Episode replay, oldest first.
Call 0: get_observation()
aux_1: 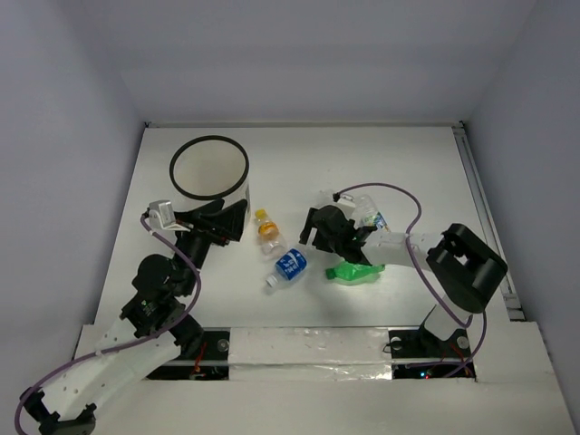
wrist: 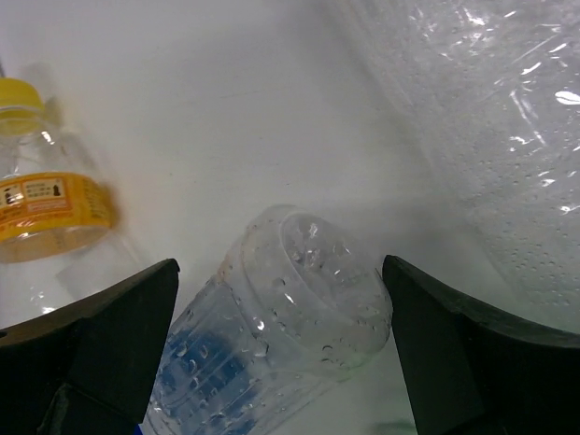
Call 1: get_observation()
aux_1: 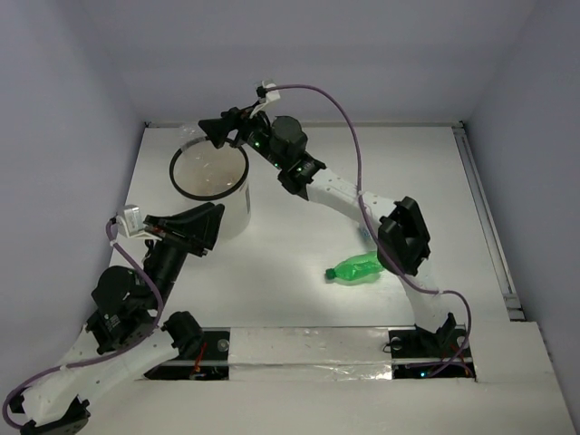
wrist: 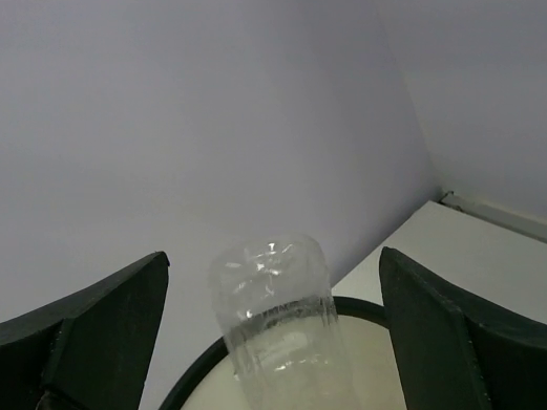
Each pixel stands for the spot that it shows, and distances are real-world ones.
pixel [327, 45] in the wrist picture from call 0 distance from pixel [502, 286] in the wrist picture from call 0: 4.5 in
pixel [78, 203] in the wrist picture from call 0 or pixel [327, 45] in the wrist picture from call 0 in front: pixel [327, 45] in the wrist picture from call 0
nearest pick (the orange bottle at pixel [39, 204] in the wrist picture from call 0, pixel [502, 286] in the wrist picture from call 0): pixel [502, 286] in the wrist picture from call 0
